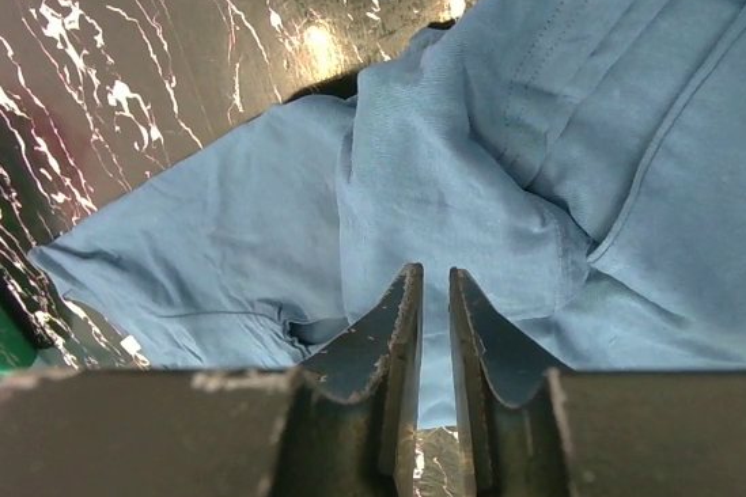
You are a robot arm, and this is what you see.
(1) whats the distance to the blue cloth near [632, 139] from the gripper fingers
Solution: 0.100 m
